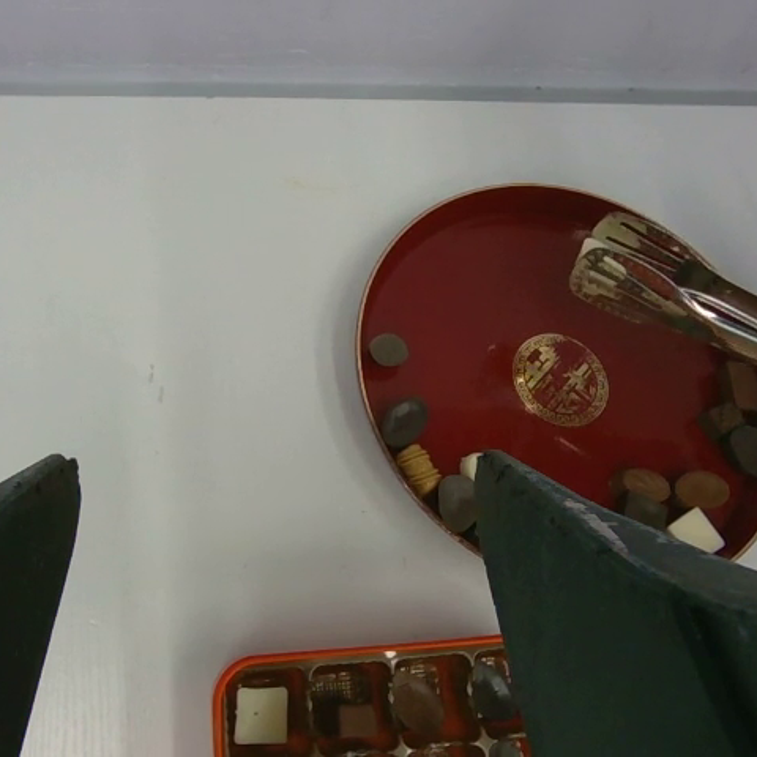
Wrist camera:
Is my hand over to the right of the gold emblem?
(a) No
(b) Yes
(a) No
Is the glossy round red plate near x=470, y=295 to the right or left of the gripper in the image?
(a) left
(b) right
(b) right
